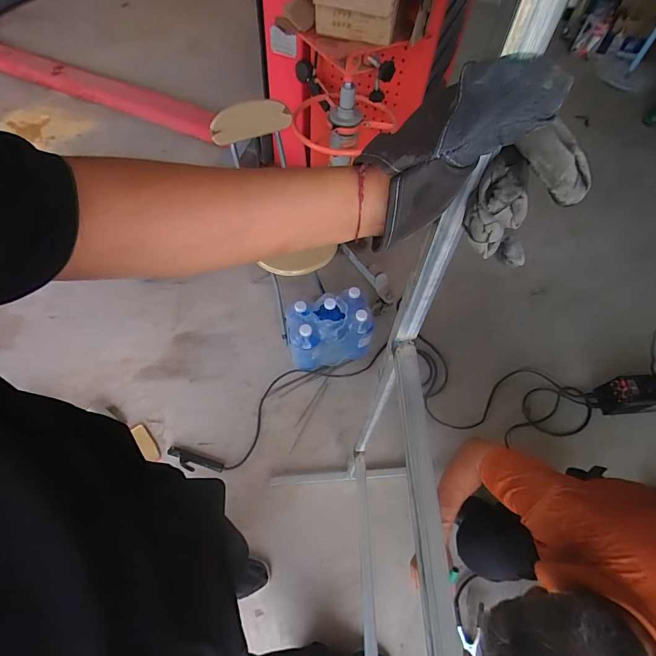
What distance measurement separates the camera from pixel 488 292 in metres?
1.734

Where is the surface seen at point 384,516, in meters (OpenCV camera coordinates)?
(0.181, 0.602, 1.214)

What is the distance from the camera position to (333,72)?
4.447 feet

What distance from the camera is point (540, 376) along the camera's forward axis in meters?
1.442

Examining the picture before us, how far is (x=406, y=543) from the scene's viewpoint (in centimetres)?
115.9

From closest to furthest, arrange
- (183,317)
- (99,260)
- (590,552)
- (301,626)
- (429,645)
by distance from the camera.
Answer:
(99,260) < (429,645) < (590,552) < (301,626) < (183,317)

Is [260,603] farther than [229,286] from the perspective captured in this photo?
No

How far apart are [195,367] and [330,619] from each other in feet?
3.001

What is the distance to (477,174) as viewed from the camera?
0.272 metres

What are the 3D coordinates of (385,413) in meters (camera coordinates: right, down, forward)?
(0.208, 0.306, 1.367)

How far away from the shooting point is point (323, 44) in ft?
3.506

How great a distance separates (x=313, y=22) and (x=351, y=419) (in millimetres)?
1226

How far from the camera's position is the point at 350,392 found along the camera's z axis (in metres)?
1.387

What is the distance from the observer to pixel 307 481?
123.5 cm

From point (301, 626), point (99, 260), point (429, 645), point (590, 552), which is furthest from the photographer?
point (301, 626)

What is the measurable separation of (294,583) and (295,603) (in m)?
0.047

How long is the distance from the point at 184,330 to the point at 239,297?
0.866 ft

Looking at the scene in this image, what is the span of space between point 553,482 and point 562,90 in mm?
715

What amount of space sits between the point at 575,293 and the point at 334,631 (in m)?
1.572

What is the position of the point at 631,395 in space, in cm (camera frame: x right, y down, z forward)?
(103.6, 22.9, 129.7)

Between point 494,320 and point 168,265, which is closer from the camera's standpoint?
point 168,265

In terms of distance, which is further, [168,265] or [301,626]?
[301,626]

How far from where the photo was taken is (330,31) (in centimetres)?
107.8
